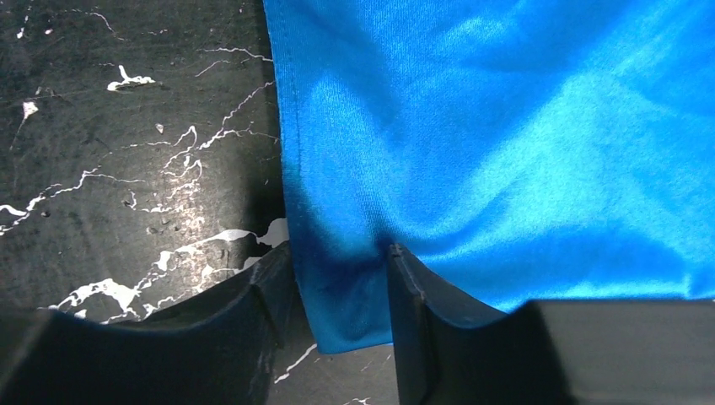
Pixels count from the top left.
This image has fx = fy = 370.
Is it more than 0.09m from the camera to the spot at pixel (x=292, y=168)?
yep

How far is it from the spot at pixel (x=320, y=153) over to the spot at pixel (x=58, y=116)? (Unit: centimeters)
approx. 9.6cm

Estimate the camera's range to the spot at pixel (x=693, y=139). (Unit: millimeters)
approx. 182mm

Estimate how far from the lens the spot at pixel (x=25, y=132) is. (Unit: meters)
approx. 0.130m

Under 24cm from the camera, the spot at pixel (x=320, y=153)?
yep

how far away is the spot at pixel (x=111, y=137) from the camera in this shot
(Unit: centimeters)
approx. 13.5cm

